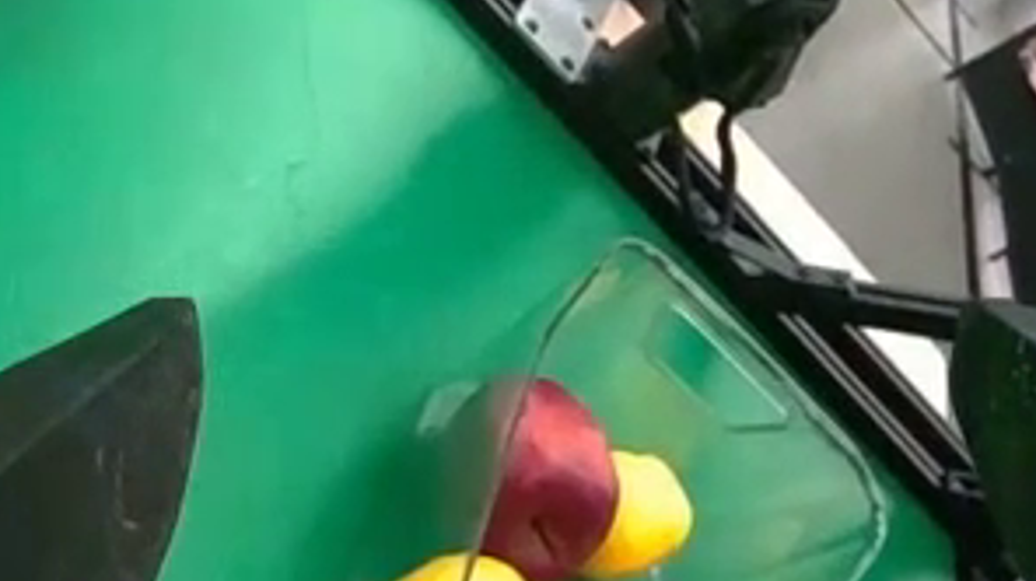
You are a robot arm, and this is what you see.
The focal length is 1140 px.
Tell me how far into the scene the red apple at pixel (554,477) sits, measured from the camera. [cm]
The depth of the red apple at pixel (554,477) is 40 centimeters.
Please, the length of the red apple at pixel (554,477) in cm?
The real-world length of the red apple at pixel (554,477) comes to approximately 7 centimeters.
